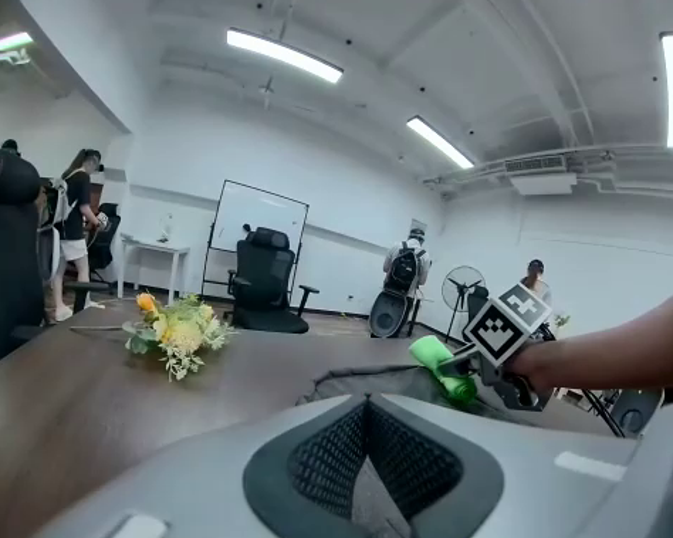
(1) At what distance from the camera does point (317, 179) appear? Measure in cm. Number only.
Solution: 328.1
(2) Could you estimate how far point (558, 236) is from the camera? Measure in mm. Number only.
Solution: 2236
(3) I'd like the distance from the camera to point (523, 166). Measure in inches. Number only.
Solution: 87.1
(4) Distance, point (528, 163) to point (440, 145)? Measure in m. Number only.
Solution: 1.296
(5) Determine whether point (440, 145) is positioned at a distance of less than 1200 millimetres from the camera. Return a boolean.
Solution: false
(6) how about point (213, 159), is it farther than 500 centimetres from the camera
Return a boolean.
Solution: false
